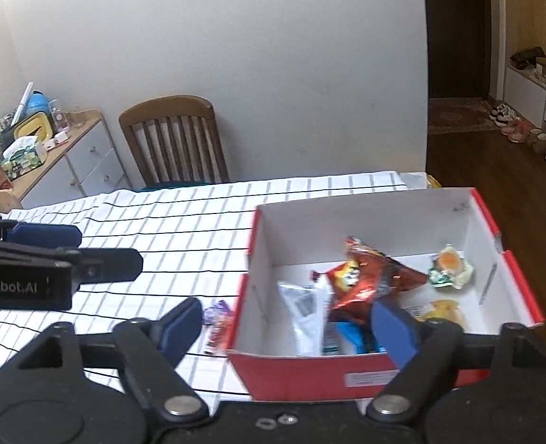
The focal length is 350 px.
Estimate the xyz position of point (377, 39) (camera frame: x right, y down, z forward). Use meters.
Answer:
(0.355, -0.629, 1.062)

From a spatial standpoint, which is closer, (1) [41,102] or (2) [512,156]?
(1) [41,102]

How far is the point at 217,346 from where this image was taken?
1.313ft

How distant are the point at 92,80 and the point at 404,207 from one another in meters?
1.311

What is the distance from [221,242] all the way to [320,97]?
2.802 feet

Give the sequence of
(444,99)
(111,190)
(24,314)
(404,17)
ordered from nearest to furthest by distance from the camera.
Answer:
(24,314) < (404,17) < (111,190) < (444,99)

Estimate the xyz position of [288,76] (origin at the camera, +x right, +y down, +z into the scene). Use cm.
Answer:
(5.2, -51.4, 117.6)

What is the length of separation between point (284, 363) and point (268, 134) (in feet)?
3.761

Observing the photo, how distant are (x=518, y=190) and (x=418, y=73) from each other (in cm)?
104.7

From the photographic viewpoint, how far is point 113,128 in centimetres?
133.7

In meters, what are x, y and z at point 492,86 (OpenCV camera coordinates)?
(1.853, -1.162, 2.415)

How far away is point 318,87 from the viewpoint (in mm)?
1192

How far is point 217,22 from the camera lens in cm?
106.6

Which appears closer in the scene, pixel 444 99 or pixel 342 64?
pixel 342 64

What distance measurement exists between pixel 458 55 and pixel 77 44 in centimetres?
269.4

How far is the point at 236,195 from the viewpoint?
65.9 centimetres

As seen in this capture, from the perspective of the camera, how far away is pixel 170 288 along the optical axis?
0.500m

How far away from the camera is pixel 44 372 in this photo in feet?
0.195

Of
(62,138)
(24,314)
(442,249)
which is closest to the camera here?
(442,249)

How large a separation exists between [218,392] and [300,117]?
3.589 feet

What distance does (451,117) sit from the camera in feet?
7.753

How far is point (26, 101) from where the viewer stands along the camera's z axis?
1.107 metres
